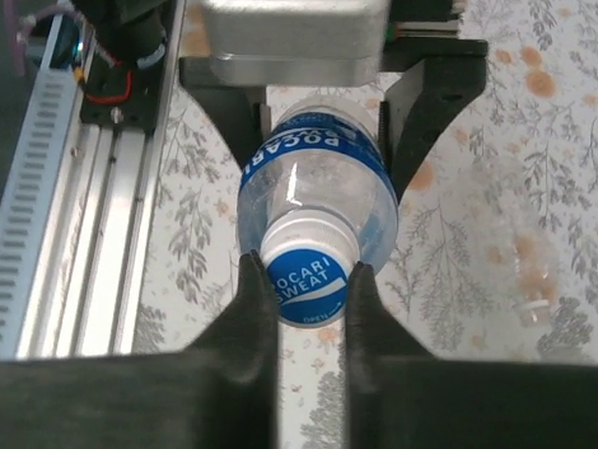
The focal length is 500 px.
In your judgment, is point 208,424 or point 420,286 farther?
point 420,286

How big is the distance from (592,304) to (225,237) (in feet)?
1.230

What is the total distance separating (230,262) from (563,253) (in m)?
0.343

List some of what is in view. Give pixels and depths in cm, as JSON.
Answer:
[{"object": "rail", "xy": [68, 235], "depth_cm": 45.2}, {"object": "plain bottle", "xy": [528, 274], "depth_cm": 49.8}, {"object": "white cap", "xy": [307, 267], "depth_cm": 14.3}]

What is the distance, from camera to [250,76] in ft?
0.405

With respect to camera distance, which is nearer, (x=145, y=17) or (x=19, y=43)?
(x=145, y=17)

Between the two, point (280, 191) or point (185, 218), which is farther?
point (185, 218)

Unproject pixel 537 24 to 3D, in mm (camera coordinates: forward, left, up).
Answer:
(626, -311, 261)

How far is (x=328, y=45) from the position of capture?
0.113 metres

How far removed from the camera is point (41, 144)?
1.569ft

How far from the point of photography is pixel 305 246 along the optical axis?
0.142 m

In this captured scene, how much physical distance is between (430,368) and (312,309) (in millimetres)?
110

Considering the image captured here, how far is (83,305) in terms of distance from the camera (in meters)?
0.434

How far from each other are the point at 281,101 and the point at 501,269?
0.286 m

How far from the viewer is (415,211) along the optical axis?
1.661 ft

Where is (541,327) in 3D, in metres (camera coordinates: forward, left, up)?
(0.480, -0.238, -0.101)

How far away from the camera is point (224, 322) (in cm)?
9.7

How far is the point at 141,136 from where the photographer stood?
49.7cm
